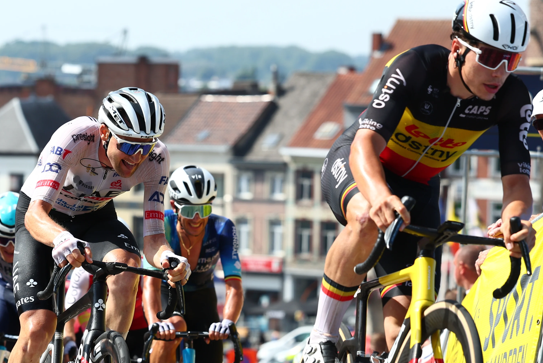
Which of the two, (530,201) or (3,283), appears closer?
(530,201)

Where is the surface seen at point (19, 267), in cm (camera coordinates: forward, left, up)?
(1120, 166, -57)

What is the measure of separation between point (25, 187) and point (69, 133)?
0.88 meters

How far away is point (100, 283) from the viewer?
34.7ft

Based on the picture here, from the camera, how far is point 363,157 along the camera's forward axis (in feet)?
28.0

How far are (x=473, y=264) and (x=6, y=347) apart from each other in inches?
165

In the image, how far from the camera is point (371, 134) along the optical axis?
28.7 ft

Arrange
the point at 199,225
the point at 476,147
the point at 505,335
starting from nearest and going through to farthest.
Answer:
the point at 505,335, the point at 199,225, the point at 476,147

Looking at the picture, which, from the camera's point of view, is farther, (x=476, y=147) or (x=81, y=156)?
(x=476, y=147)

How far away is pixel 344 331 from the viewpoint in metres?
10.4

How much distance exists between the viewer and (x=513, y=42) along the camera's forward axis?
8386 millimetres

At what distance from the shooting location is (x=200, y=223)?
14948 mm

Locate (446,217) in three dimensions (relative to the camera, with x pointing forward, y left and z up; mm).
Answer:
(71838, -7433, -1542)

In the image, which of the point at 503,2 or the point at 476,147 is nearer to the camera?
the point at 503,2

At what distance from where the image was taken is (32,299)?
35.7 ft

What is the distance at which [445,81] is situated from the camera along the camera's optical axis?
30.1 ft

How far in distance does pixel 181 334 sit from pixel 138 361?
97cm

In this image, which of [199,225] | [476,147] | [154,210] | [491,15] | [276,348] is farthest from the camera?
[276,348]

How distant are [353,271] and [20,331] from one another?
9.47 feet

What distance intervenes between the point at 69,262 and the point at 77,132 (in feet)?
4.27

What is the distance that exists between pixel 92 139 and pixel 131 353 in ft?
15.2

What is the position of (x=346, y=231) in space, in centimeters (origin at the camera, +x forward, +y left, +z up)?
(894, -40, -26)

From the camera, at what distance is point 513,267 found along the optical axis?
26.2 feet
